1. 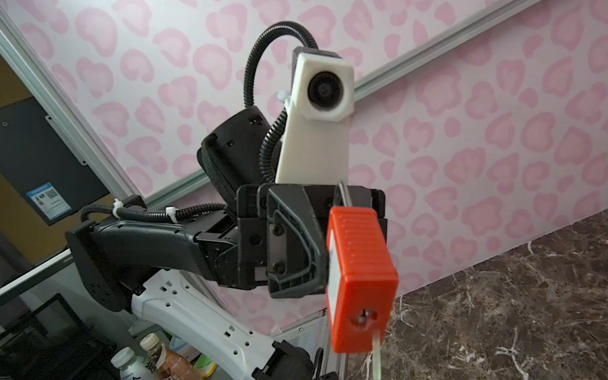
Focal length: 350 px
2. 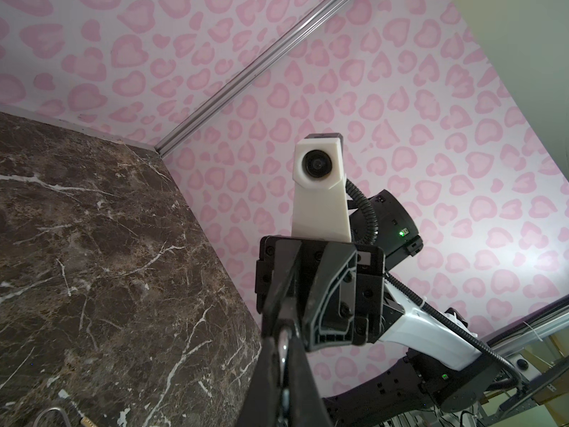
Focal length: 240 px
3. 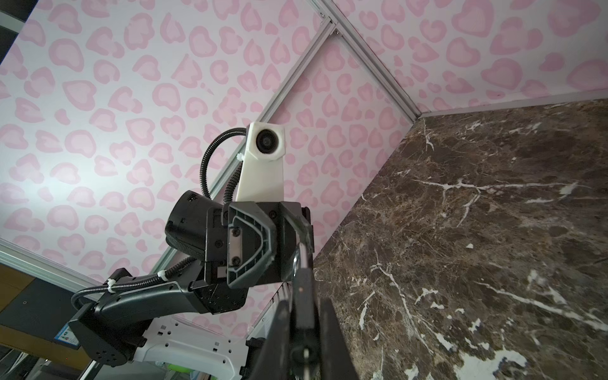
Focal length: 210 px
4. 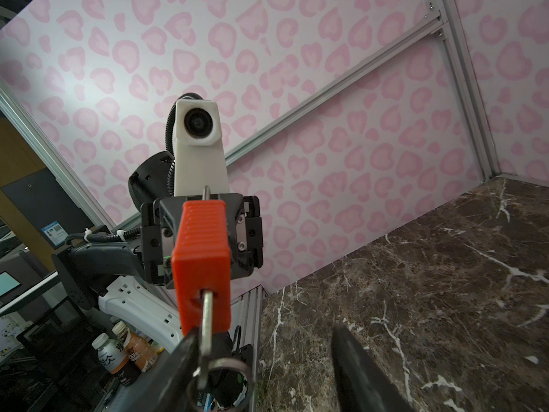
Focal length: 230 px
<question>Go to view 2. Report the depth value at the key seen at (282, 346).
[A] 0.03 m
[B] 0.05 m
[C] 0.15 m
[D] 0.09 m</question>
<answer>D</answer>
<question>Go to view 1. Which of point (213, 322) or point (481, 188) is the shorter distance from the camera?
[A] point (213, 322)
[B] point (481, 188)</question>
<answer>A</answer>
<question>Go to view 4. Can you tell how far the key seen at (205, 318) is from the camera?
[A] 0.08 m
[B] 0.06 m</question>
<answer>A</answer>
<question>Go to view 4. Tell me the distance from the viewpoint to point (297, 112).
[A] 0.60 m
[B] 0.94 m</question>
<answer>A</answer>
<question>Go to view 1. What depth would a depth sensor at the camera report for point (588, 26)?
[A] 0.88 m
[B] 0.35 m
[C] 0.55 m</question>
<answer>C</answer>
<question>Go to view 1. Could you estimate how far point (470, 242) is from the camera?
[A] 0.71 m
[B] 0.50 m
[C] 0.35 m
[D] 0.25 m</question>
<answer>A</answer>
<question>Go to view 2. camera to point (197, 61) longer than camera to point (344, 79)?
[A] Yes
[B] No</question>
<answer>B</answer>
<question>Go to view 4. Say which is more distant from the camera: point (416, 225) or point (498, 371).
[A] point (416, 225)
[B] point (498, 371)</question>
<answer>A</answer>
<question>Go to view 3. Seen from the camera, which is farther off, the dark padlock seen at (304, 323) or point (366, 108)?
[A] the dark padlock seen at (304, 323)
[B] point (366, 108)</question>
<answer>B</answer>
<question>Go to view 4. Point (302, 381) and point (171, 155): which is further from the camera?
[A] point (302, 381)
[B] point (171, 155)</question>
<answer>A</answer>
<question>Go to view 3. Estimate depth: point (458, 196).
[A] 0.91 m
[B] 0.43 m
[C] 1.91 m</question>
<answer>B</answer>
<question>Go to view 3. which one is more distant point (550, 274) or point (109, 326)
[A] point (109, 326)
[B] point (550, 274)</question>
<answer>A</answer>
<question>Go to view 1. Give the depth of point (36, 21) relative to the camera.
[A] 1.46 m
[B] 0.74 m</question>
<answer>B</answer>
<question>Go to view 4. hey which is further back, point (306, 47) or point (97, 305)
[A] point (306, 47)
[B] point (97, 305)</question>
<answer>A</answer>
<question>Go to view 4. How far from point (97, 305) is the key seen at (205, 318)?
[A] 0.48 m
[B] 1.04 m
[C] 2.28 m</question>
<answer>A</answer>
